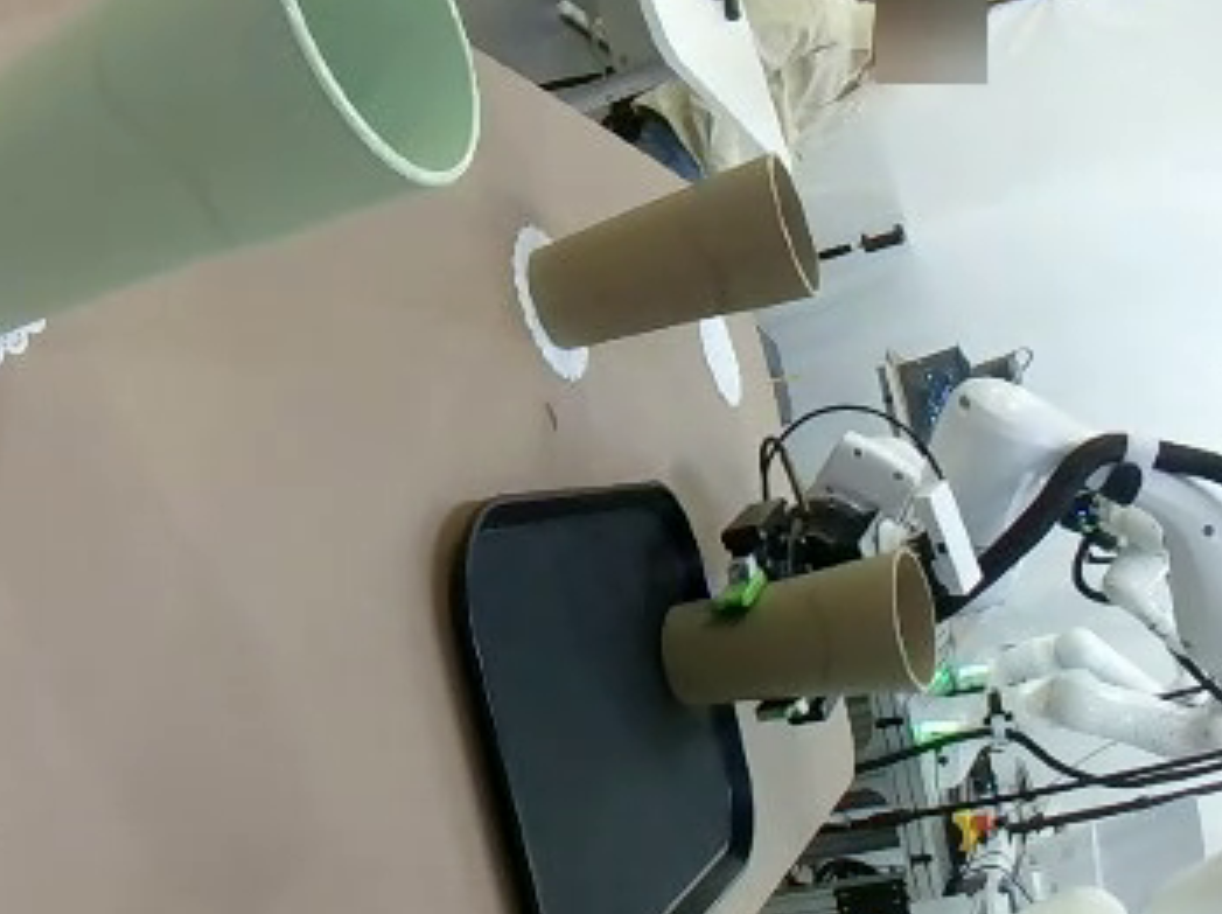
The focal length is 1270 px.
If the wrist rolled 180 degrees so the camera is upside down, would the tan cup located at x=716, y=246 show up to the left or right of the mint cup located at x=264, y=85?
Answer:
left
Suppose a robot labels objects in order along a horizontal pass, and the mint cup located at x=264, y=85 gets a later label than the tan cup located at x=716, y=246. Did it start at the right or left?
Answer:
right
